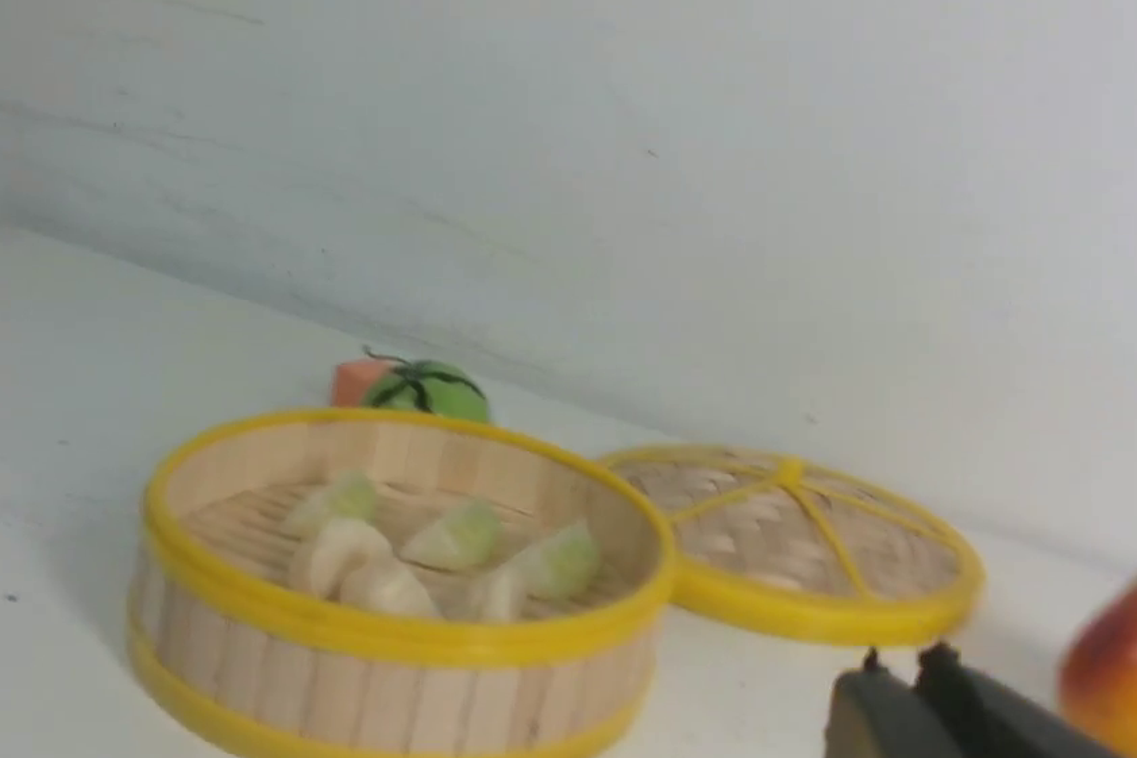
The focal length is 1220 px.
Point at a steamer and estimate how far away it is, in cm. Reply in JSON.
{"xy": [400, 635], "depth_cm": 38.5}
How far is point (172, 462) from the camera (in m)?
0.492
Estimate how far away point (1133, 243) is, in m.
0.671
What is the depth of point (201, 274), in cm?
98.7
